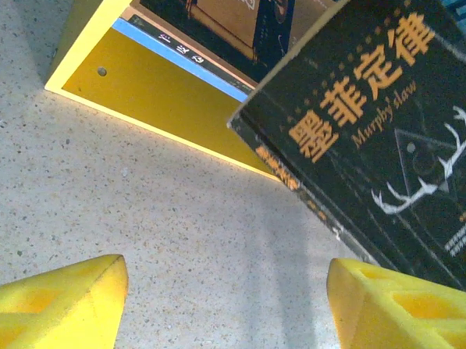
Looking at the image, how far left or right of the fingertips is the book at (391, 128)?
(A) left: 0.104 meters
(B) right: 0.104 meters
(B) right: 0.104 meters
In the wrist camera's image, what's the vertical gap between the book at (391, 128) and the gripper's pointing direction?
up: 0.004 meters
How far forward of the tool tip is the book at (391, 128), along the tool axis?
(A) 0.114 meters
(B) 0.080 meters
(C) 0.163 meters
(A) 0.114 meters
